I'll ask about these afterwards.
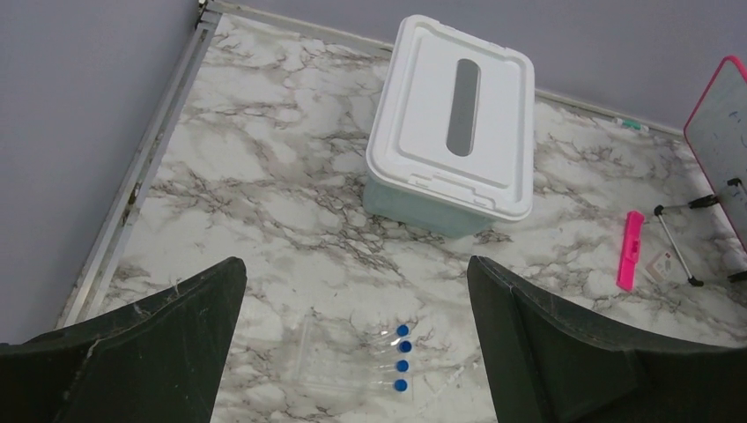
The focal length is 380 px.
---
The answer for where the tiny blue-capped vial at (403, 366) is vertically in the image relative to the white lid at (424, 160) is down.
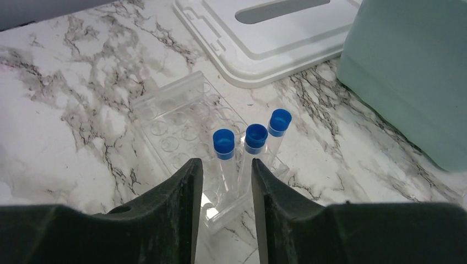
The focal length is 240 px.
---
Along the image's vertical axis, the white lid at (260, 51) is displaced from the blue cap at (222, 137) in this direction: up.
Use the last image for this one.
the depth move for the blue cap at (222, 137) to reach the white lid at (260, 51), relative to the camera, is farther
